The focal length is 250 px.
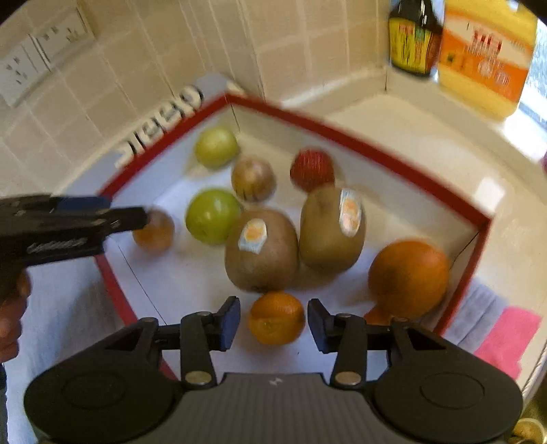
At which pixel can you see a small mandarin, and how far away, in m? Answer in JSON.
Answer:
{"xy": [276, 318], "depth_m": 0.135}

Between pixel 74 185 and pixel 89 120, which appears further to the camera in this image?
pixel 74 185

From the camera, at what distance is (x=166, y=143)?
246mm

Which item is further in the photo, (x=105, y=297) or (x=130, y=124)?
(x=130, y=124)

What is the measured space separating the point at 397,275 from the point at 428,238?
0.077 meters

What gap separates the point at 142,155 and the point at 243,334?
0.666ft

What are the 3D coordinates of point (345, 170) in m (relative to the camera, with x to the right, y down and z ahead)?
(0.063, -0.063, 0.215)

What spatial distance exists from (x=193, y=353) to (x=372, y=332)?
0.063m

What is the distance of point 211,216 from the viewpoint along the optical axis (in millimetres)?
198

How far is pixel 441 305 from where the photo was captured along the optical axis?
13.1 cm

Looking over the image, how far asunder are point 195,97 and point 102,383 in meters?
0.388

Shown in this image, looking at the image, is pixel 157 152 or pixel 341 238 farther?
pixel 157 152

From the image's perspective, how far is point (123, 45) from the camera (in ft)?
0.829

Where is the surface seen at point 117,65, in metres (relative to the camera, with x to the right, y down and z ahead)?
(-0.243, -0.275, 0.271)

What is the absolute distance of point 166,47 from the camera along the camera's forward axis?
0.981ft

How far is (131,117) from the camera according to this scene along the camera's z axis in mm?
352

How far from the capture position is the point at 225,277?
21.5cm

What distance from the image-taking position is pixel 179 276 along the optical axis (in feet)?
0.736
